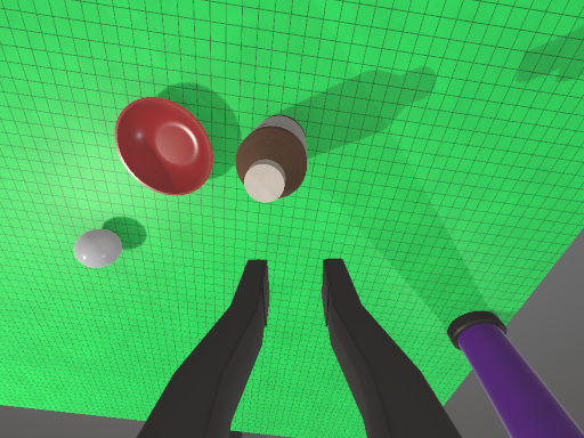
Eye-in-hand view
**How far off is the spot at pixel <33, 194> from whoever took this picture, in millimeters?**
371 millimeters.

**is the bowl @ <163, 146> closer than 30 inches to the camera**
Yes.

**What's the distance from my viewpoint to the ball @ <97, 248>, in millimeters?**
353 millimeters.

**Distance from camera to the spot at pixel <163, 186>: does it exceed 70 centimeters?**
No.

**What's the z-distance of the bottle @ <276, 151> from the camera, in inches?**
8.0 inches.

